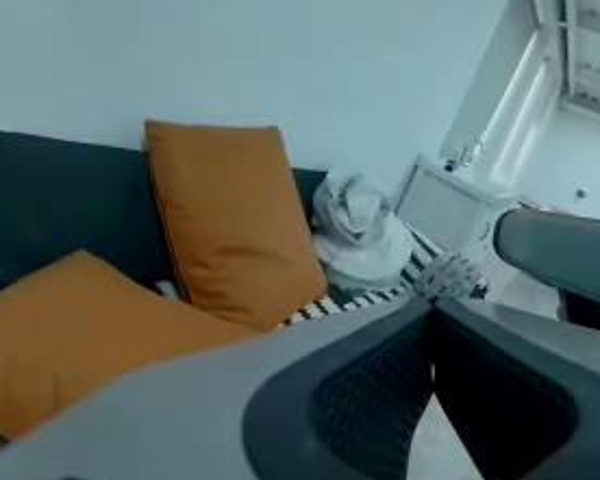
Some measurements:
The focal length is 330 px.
Question: Tell me if the upright cushion at 229,216 is beyond 60 in from the camera.
Answer: no

Question: How far from the camera would you say the point at 505,127 is?
Answer: 110.9 in

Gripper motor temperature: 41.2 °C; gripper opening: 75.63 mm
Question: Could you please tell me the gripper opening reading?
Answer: 75.63 mm

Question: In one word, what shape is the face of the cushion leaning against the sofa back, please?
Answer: Rectangular

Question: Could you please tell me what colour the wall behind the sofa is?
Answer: Pale bluish white

Question: how far the upright cushion at 229,216 from the point at 172,74
Answer: 13.7 in

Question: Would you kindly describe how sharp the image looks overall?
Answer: The image looks rather soft and slightly blurry, with little fine detail.

Question: Which is closer: the point at 594,190, the point at 351,248?
Answer: the point at 351,248

